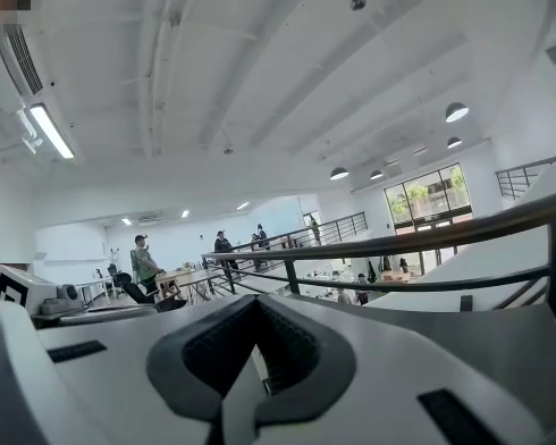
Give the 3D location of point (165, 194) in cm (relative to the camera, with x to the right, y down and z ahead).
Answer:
(-251.4, -60.7, 330.1)

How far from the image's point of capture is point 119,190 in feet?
8.90

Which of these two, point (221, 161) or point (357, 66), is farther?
point (221, 161)

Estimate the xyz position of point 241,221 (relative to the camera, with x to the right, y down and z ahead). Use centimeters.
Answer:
(-140.1, -1.5, 639.5)

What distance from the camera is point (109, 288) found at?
4203 millimetres

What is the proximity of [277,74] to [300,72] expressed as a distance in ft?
1.46

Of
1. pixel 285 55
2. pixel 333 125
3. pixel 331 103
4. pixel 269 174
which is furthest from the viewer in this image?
pixel 269 174

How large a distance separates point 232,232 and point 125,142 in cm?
446.8

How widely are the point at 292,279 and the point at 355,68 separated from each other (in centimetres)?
387.7

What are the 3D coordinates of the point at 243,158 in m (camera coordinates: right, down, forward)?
(-0.954, -1.804, 4.527)

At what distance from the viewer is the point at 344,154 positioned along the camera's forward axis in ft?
20.18

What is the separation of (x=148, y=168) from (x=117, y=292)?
194.01 inches

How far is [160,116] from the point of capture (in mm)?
2156

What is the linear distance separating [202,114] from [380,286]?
3.76 m

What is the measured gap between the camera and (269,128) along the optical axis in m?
3.99

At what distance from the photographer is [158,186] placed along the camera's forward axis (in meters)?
3.22

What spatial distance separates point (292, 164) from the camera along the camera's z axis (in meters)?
5.54

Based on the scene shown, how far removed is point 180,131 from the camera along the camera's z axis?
3007mm

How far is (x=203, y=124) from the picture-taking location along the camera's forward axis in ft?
10.20

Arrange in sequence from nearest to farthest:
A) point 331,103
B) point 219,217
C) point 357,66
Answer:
point 357,66 < point 331,103 < point 219,217

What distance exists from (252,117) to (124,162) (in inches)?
123.53

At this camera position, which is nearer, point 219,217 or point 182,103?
point 182,103
